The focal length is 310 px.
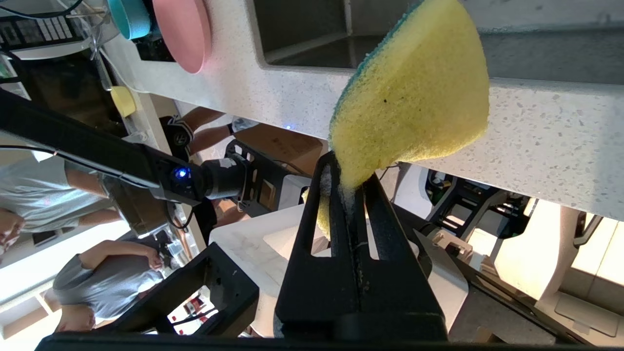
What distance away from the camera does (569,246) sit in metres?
0.87

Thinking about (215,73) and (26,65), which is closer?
(215,73)

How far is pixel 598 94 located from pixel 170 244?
1.89m

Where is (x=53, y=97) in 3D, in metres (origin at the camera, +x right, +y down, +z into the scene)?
(-0.959, -0.279, 1.154)

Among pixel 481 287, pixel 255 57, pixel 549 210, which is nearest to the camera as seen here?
pixel 481 287

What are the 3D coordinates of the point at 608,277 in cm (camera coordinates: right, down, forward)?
(97.9, 34.7, 103.2)

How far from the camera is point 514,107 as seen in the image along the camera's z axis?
0.881 feet

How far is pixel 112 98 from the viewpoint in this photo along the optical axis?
1180 mm

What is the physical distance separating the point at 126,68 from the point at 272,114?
2.706 ft

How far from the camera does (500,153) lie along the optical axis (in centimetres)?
29.2

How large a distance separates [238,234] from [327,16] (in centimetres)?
44.7

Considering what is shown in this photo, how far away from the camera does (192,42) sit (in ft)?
2.09

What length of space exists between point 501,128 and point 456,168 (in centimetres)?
6.4

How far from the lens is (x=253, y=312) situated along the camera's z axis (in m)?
0.31

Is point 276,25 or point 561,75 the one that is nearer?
point 561,75

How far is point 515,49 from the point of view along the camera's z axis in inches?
13.68

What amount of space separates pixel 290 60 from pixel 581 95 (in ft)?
1.26

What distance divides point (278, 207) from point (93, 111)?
107.2 centimetres

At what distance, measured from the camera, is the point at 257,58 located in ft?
1.69

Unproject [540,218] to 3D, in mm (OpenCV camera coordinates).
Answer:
(641, 127, 878)

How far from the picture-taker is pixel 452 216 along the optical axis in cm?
98.7

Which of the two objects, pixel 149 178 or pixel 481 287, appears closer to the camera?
pixel 481 287

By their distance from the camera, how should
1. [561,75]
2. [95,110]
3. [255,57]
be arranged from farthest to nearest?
[95,110] > [255,57] > [561,75]
